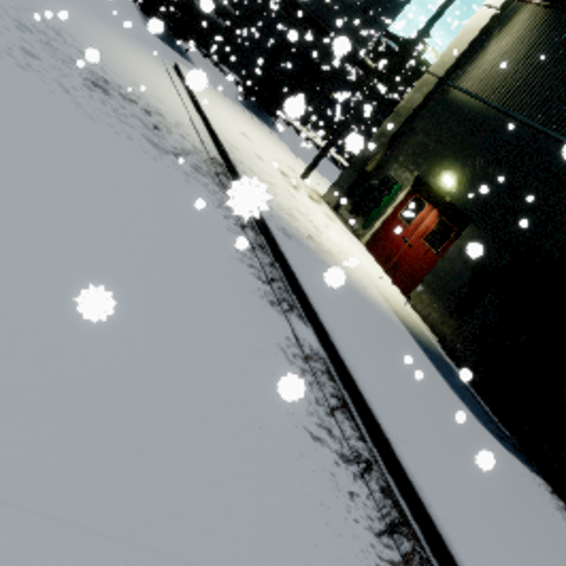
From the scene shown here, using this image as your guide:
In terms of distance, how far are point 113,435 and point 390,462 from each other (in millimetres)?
3404

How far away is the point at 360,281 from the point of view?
44.3 ft

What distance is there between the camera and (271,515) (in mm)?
5154

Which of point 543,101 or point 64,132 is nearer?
point 64,132

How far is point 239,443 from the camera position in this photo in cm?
570

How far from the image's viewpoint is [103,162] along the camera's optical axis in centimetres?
929

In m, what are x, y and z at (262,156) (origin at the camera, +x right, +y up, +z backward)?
(-0.50, 3.62, -18.90)

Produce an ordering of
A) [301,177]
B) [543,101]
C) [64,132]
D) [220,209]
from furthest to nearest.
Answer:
[301,177] > [543,101] > [220,209] > [64,132]

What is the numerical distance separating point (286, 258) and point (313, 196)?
8829 mm

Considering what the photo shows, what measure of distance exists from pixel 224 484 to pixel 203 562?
0.85 meters

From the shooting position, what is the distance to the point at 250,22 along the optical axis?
4150cm

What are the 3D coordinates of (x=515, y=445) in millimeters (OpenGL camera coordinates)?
(3815, -2578, -11114)

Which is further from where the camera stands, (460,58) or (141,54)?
(141,54)

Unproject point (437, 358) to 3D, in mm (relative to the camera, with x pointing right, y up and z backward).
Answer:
(2874, -1325, -12519)

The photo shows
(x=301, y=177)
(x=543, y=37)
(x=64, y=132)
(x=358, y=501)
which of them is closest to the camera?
(x=358, y=501)

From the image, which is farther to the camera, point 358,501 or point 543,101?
point 543,101

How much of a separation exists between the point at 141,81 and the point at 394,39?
43.3 meters

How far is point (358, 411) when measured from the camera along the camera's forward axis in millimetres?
7860

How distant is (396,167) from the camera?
1841 centimetres

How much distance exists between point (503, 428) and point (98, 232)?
7637mm

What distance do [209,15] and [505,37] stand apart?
16238mm

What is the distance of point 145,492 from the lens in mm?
4422

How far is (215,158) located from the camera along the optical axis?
14.8 m
